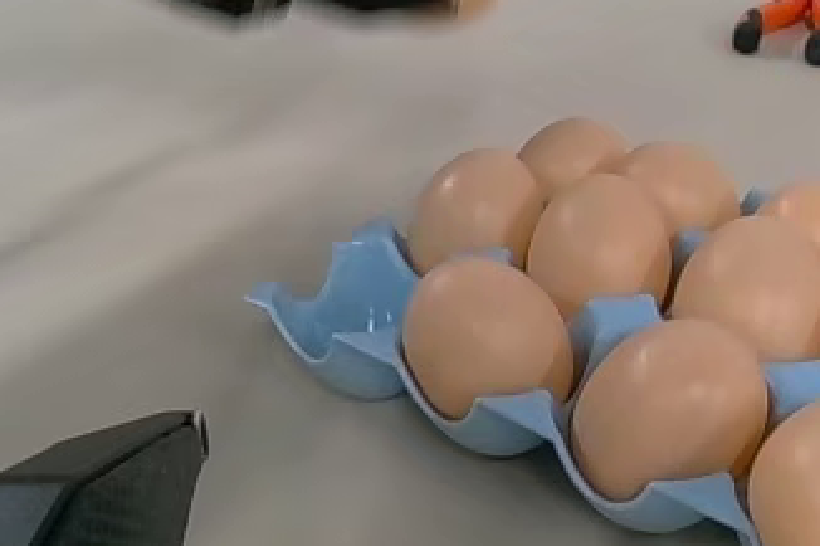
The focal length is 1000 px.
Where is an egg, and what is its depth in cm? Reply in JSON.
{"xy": [672, 406], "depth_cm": 21.4}
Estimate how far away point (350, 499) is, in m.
0.250
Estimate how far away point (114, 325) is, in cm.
31.2
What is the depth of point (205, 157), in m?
0.424
